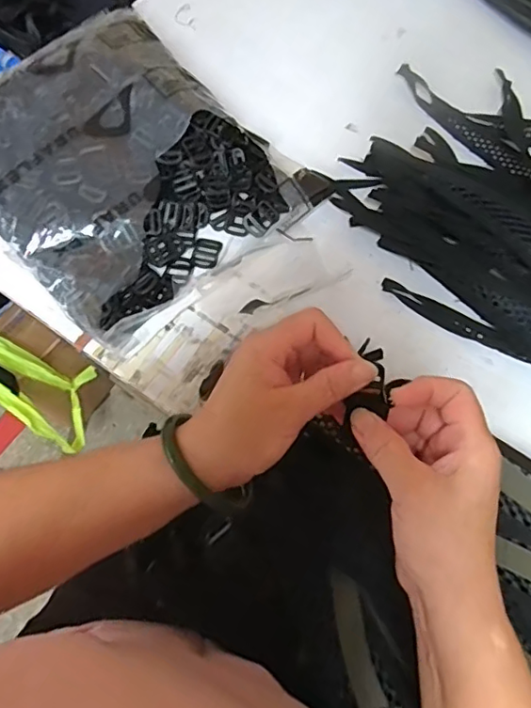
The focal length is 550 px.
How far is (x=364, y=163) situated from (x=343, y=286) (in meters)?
0.151

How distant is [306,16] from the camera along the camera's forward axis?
2.179 feet

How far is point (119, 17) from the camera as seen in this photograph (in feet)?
2.013

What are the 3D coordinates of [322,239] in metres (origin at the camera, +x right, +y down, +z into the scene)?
(0.060, -0.121, 0.563)

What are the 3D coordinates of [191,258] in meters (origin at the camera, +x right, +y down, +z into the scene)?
(-0.073, -0.099, 0.559)

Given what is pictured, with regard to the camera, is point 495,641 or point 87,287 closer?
point 495,641

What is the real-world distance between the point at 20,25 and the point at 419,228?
75.4cm

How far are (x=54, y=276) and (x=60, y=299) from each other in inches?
0.90

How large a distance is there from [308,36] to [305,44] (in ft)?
0.047

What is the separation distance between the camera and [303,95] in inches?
24.76

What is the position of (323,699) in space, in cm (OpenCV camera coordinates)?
(4.5, 25.1, 43.9)

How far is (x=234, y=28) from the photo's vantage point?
662 millimetres

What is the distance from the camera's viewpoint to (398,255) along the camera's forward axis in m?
0.549

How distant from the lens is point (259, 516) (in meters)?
0.466

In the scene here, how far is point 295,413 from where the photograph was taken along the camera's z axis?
32.6 cm

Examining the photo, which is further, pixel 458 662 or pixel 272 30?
pixel 272 30

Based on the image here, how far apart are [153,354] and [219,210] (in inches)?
6.43

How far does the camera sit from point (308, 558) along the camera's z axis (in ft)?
1.513

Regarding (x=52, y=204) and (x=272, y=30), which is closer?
(x=52, y=204)

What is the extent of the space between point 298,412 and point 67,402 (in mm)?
823

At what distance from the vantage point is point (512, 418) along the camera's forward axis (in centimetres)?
49.9

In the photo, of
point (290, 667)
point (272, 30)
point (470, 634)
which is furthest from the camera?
point (272, 30)

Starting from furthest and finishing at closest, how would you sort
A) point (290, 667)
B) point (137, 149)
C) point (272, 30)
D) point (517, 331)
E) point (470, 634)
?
point (272, 30)
point (137, 149)
point (517, 331)
point (290, 667)
point (470, 634)
